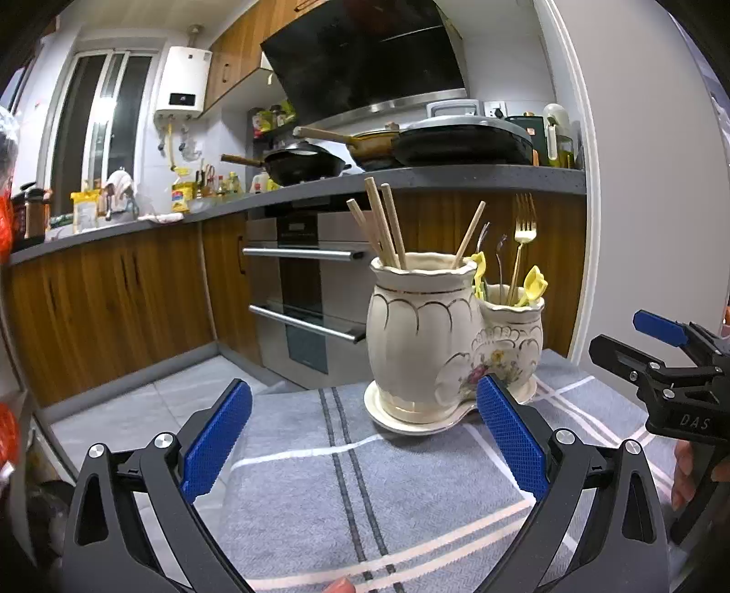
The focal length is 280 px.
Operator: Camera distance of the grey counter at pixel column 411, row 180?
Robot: 21 in from the camera.
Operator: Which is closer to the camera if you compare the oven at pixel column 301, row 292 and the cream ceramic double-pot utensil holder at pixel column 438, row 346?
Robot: Should be the cream ceramic double-pot utensil holder.
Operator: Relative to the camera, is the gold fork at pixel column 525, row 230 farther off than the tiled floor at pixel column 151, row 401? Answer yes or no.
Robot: No.
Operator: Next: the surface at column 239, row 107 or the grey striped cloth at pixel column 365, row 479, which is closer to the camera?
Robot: The grey striped cloth at pixel column 365, row 479.
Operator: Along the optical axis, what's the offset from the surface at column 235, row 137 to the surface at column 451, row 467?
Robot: -52 in.
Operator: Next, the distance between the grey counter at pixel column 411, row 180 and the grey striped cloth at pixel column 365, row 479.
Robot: Close to 20 in.
